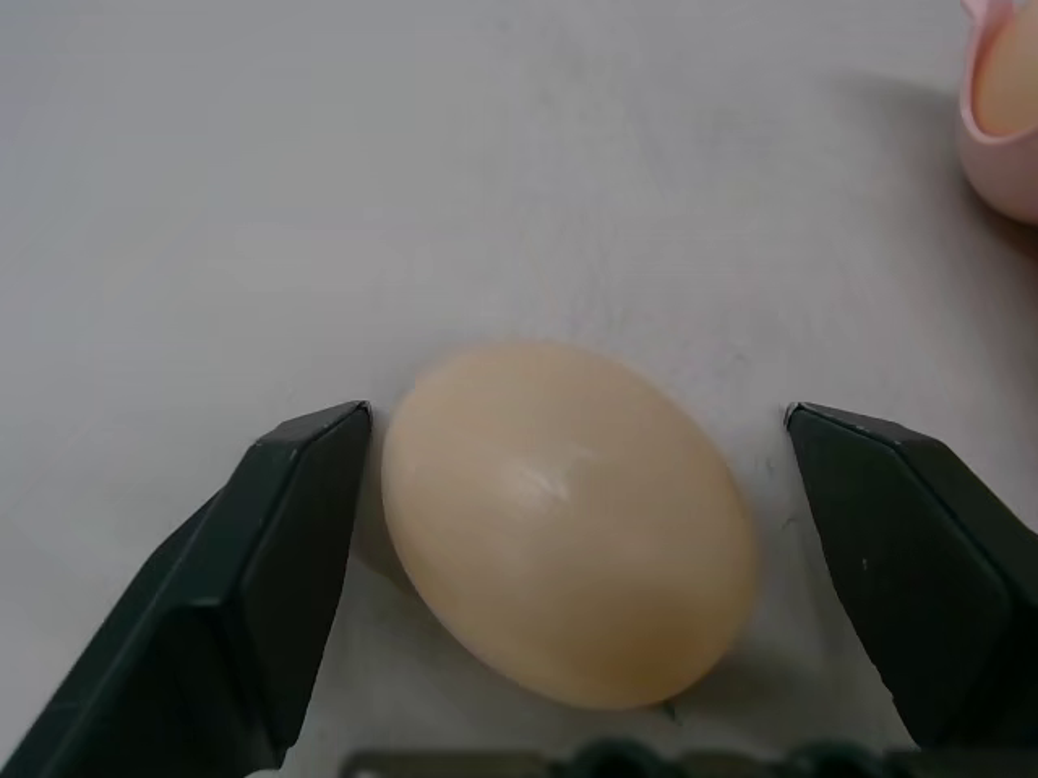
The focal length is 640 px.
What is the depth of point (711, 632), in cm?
7.2
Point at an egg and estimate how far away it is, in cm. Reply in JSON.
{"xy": [568, 519], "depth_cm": 6.8}
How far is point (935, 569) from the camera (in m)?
0.067
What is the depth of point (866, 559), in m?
0.079
